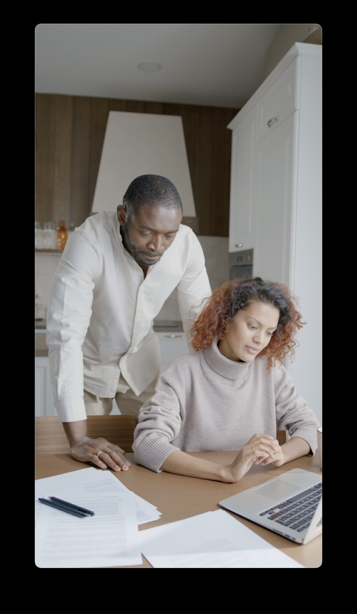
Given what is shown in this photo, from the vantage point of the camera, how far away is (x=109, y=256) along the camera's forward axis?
110 centimetres

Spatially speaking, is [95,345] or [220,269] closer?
[95,345]

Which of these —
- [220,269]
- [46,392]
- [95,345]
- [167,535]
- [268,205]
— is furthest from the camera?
[220,269]

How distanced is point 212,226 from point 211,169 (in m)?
0.33

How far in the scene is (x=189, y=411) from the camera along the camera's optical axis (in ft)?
3.49

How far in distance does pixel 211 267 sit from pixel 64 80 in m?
1.21

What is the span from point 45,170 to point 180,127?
1328 mm

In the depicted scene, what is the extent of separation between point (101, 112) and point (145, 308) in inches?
72.8

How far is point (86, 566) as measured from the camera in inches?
22.2

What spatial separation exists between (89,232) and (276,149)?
0.82 meters

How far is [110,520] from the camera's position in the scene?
64 centimetres

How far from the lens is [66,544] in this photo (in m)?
0.59

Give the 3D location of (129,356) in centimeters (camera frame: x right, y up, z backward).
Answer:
(-15, -15, -129)

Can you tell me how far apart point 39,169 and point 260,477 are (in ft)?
7.99

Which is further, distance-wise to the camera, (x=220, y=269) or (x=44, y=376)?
(x=220, y=269)

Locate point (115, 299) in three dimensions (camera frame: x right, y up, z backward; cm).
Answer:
(-17, 2, -116)

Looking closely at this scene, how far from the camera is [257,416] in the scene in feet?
3.51

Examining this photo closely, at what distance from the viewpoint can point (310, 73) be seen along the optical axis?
1309 millimetres

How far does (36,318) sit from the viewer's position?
2.36 metres

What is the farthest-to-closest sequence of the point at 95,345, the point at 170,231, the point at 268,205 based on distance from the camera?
the point at 268,205
the point at 95,345
the point at 170,231

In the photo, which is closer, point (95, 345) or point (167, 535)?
point (167, 535)

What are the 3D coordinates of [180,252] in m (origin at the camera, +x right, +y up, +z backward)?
(0.00, 0.15, -1.19)

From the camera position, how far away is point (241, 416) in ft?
3.50
